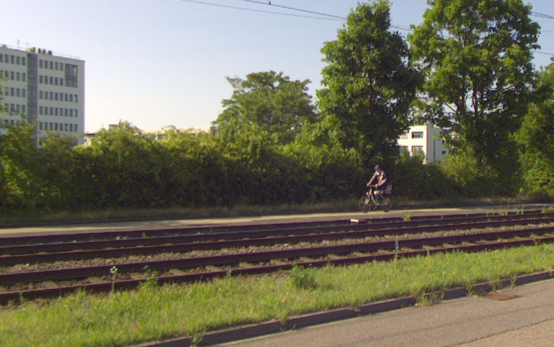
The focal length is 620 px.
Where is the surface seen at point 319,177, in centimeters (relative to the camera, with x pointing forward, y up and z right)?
(2678, -15, 189)

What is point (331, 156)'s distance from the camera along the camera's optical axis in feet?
87.0

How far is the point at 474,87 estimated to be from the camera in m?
33.7

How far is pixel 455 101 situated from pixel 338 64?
29.1 ft

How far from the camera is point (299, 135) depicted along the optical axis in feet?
96.5

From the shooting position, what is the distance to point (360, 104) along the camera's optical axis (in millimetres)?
27385

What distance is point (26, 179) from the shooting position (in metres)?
20.6

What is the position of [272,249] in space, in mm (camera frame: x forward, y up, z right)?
(12952, -1528, -73)

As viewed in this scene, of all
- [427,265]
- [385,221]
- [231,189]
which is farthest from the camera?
[231,189]

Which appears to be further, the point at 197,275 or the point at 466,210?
the point at 466,210

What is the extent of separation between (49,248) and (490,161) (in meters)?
25.8

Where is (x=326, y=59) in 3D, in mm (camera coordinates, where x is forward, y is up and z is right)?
(27768, 4938, 2306)

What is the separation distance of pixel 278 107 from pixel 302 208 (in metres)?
53.9

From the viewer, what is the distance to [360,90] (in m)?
26.2

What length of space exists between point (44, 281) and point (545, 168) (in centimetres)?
3372

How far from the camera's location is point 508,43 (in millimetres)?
30045

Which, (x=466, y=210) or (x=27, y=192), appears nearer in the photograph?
(x=27, y=192)

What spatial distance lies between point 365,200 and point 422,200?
5637mm

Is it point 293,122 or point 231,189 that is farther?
point 293,122

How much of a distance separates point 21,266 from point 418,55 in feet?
82.8

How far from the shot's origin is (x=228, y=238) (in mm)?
15232

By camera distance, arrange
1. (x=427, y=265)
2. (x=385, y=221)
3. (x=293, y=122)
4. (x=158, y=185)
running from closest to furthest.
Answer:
1. (x=427, y=265)
2. (x=385, y=221)
3. (x=158, y=185)
4. (x=293, y=122)

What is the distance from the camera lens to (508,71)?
96.7 ft
